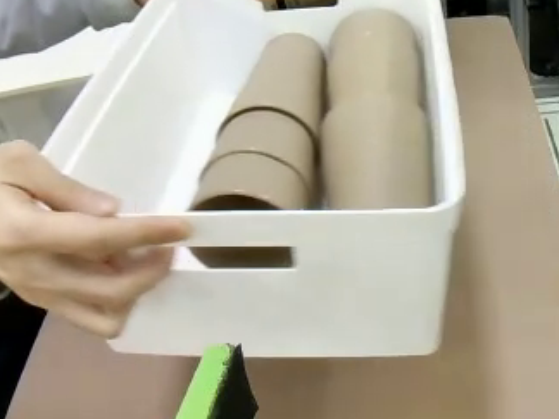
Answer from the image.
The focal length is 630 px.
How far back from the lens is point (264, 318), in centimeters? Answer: around 36.1 cm
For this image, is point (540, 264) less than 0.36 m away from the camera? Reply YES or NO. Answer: NO
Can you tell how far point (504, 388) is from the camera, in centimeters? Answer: around 51.2 cm
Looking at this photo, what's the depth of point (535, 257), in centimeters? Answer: around 60.6 cm
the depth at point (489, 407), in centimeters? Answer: around 50.3 cm
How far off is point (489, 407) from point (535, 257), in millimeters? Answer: around 181 mm
